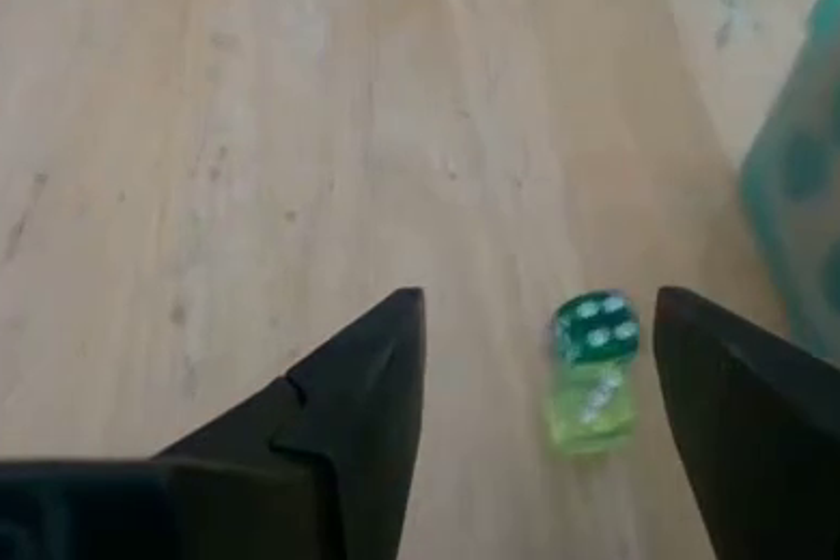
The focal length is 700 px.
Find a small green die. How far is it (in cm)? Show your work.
Pixel: (593, 322)
Edge pixels: (553, 333), (637, 321)
Apparent size = sqrt((637 - 553)^2 + (333 - 321)^2) = 85 px
True size: about 1.7 cm
Depth = focal length * true size / apparent size = 700 * 1.7 / 85 = 14.0 cm
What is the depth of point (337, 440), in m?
0.062
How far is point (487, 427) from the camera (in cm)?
13.4
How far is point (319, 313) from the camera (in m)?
0.141
